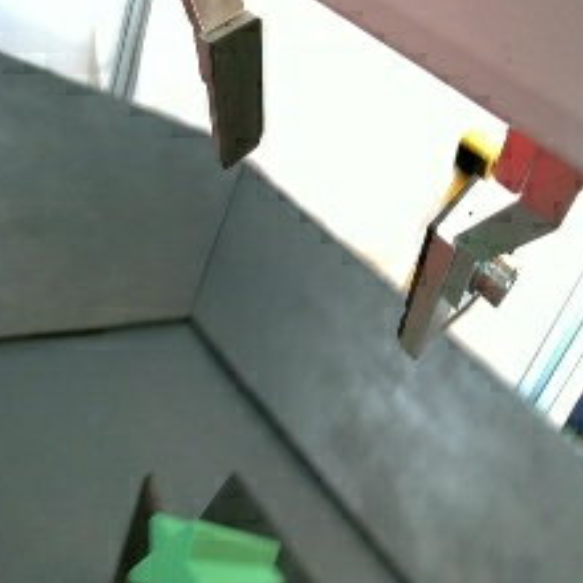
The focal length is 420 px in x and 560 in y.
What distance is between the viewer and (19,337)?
0.39 meters

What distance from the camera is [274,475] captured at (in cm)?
42.1

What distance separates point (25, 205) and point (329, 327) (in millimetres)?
340

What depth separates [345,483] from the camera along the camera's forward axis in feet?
1.42

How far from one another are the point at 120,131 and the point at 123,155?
22mm

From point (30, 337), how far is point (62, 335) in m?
0.03

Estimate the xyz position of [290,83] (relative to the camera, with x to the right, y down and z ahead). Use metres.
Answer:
(-0.002, -0.271, 0.729)

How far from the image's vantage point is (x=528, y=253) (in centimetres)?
53.7

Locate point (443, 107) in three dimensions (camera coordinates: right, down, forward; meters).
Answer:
(0.219, -0.198, 0.599)

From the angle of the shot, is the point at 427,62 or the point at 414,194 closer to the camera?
the point at 427,62

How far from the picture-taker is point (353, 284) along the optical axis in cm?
54.2

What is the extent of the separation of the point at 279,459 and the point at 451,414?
0.634 feet

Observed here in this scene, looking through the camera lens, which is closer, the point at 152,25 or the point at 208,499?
the point at 208,499

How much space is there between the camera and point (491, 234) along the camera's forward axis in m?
0.10

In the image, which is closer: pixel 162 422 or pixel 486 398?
pixel 162 422

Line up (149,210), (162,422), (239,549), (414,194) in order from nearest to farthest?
1. (239,549)
2. (162,422)
3. (149,210)
4. (414,194)

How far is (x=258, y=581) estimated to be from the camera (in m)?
0.25

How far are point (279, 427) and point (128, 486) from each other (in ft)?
0.60

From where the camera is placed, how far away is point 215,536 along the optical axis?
0.20m

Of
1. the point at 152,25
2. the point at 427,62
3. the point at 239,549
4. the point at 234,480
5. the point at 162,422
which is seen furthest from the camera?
the point at 152,25

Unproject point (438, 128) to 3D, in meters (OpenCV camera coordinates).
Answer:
(0.212, -0.175, 0.600)

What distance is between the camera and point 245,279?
0.56 metres

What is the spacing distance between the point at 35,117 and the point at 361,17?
436 millimetres
